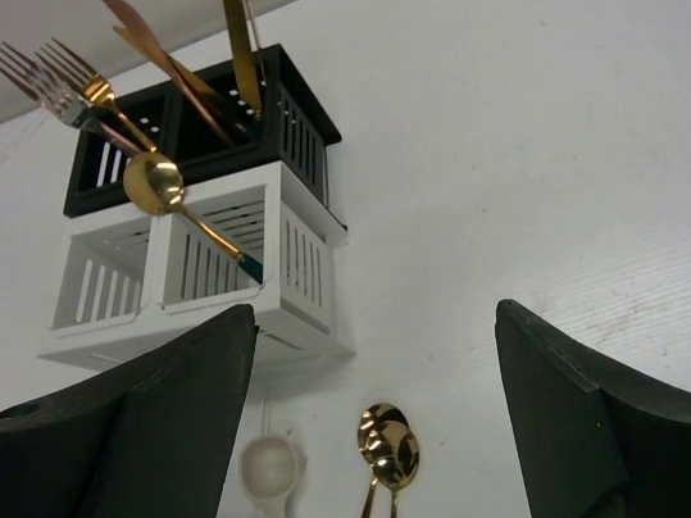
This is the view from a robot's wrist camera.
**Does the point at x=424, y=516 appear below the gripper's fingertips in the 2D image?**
yes

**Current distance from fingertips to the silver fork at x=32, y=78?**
roughly 407 mm

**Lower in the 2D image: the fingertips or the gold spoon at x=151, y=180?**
the fingertips

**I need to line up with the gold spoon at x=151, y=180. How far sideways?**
160 mm left

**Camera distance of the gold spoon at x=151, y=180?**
roughly 348 mm

